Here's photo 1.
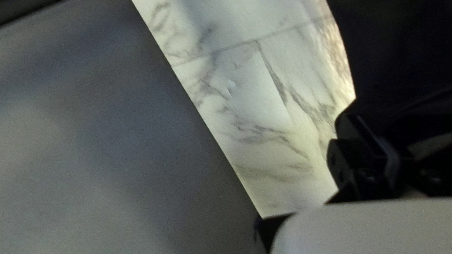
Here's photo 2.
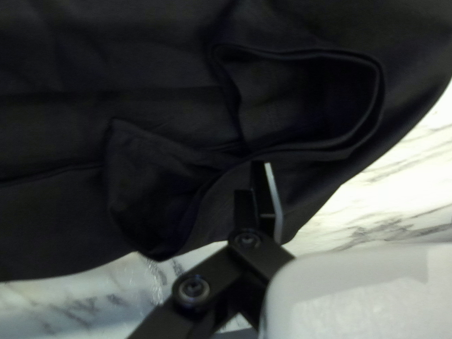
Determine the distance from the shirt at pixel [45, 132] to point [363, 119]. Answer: 18.5 centimeters
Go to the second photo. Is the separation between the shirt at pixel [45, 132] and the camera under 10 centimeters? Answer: No
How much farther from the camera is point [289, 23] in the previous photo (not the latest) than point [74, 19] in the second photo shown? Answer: 10.9 centimeters
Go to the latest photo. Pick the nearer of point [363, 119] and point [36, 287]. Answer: Point [363, 119]
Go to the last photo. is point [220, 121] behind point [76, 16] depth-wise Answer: Yes
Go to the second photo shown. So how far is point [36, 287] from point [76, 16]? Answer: 25.9 centimeters
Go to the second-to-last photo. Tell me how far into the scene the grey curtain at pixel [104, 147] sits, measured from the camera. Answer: 38.2 centimeters
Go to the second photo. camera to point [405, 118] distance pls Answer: 21.5 centimeters
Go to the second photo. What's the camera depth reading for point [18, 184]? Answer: 21.2 centimeters
